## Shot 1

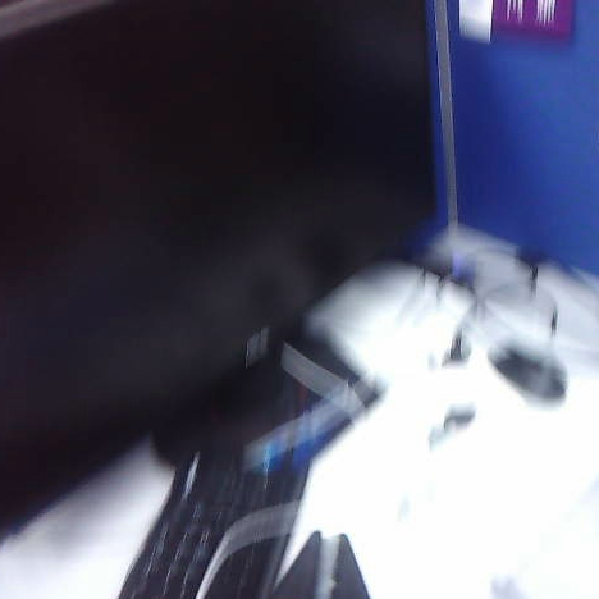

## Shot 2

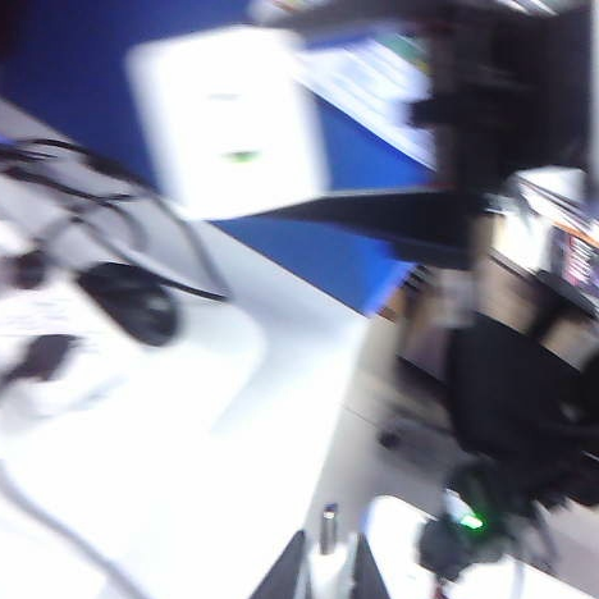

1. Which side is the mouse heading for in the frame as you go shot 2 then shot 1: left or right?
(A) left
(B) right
(B)
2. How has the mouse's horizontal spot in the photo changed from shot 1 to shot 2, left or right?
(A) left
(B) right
(A)
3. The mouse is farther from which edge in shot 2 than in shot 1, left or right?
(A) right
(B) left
(A)
